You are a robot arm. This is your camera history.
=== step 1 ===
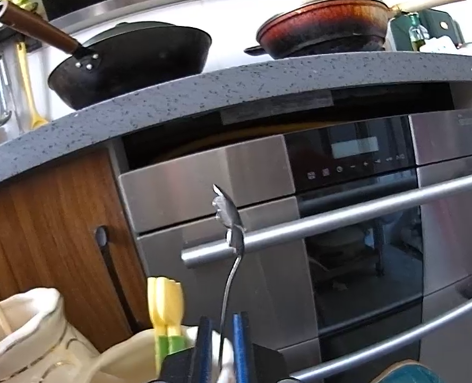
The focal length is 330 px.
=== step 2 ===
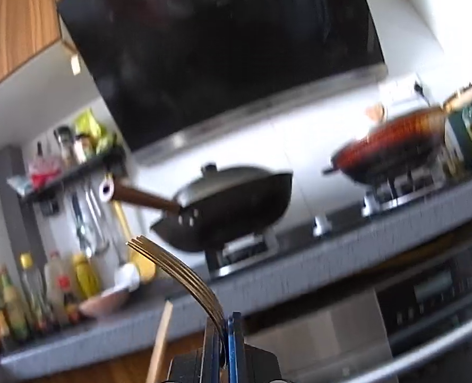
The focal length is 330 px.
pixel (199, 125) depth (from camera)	40.0 inches.
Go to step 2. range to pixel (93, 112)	41.7 inches.
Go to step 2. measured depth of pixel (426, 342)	15.6 inches.
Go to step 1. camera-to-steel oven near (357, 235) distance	16.6 inches.
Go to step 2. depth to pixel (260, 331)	17.0 inches.
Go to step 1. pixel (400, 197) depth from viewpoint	14.8 inches.
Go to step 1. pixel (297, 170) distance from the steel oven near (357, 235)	4.9 inches.
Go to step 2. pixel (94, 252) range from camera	39.8 inches.
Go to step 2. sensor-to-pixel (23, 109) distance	37.7 inches.
